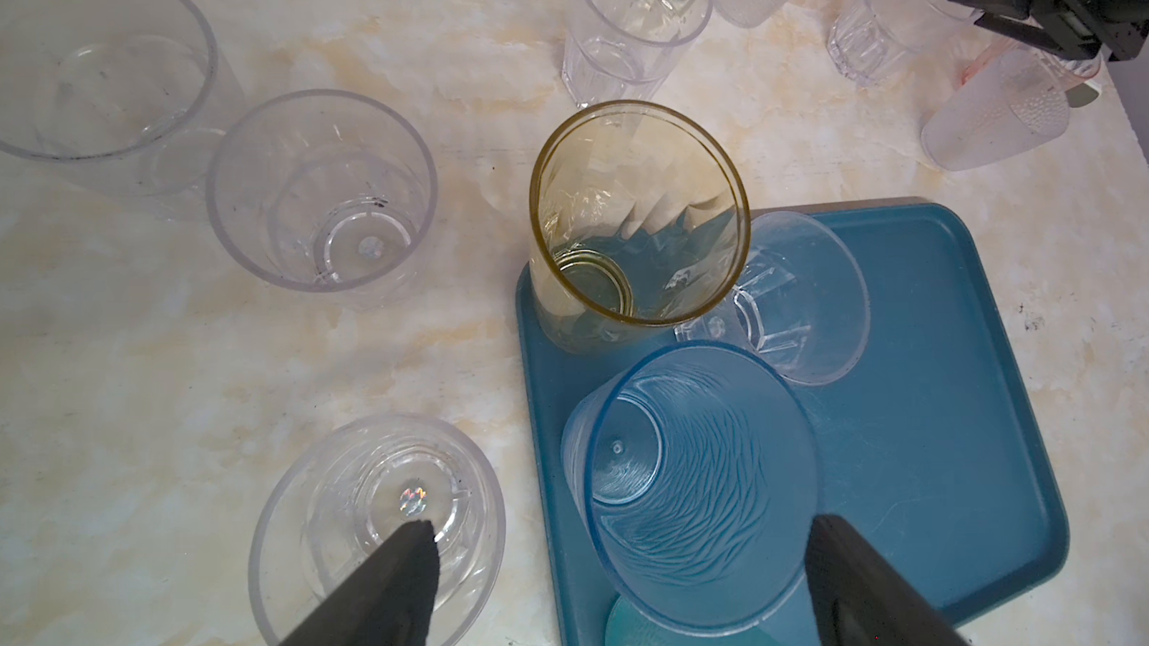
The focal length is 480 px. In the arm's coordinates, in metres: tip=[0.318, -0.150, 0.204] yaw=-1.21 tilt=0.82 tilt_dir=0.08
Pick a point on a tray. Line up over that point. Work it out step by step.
Tray: pixel (933, 448)
Where the gripper would land: (522, 480)
Gap right in the image ~ 0.291 m
Gap up in the image ~ 0.014 m
Image right, in the arm's axes = (cos(yaw), sin(yaw)) = (cos(-1.21), sin(-1.21)) = (0.353, -0.936)
Image up, in the arm's axes = (-sin(yaw), cos(yaw)) = (0.936, 0.353)
Move = gap right * image right + gap up * image up = 0.291 * (0.353, -0.936) + 0.014 * (0.936, 0.353) = (0.116, -0.267) m
Goal = tip + move = (0.318, -0.150) + (0.116, -0.267) = (0.434, -0.417) m
Length of the move = sqrt(0.116**2 + (-0.267)**2) = 0.291 m
Lined up before the move (within 0.02 m)? 0.291 >= 0.02, so no
